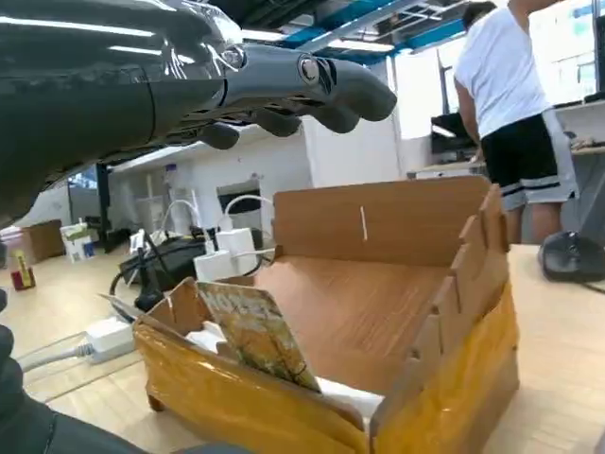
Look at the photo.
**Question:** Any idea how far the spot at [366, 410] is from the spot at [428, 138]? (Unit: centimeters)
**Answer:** Straight line: 300.8 centimeters.

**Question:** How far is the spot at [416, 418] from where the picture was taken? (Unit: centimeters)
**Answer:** Somewhere near 17.1 centimeters.

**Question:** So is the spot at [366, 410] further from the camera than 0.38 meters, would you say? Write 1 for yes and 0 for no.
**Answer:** 0

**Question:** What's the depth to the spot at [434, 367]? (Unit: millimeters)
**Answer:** Approximately 181 millimeters.

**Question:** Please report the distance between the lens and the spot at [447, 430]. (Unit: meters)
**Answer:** Roughly 0.192 meters from the viewpoint.

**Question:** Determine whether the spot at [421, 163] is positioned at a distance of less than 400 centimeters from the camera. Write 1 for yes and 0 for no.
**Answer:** 1

